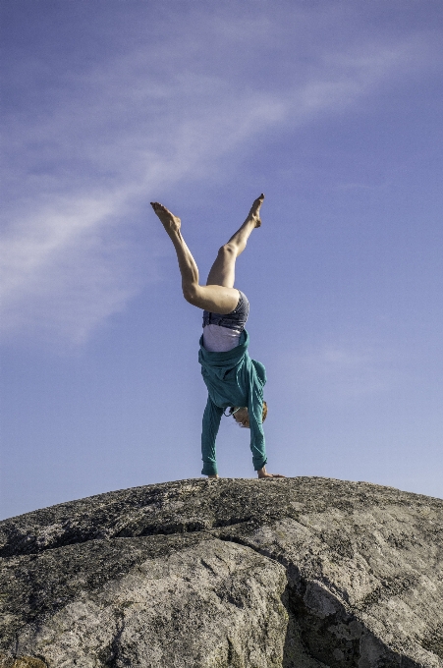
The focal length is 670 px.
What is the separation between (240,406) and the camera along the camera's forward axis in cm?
750

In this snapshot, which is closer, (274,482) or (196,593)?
(196,593)

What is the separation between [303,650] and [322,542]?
68 cm

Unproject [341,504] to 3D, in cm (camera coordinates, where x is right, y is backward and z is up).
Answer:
(91, -507, -129)

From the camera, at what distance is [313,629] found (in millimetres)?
4059

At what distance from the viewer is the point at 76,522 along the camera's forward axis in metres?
4.80

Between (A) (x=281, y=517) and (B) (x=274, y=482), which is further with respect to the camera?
(B) (x=274, y=482)

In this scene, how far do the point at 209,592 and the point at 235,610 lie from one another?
167mm

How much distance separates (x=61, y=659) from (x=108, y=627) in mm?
282

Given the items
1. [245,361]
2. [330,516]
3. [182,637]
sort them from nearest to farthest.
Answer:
[182,637] < [330,516] < [245,361]

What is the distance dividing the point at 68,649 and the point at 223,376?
4351 millimetres

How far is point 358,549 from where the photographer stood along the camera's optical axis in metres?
4.53

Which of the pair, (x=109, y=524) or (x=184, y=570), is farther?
(x=109, y=524)

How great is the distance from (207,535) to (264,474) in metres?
2.57

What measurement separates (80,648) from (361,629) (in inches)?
68.4

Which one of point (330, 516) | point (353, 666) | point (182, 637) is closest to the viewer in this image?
point (182, 637)

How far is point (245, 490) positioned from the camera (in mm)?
5074

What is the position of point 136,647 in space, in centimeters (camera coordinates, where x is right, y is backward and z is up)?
(-42, -328, -154)

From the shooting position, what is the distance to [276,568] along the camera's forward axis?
4.04 meters

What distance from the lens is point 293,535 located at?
4.37 meters

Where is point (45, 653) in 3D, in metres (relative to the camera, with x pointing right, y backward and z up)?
(-0.81, -3.10, -1.48)

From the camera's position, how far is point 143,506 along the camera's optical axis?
4.88m

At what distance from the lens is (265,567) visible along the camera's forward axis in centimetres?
400
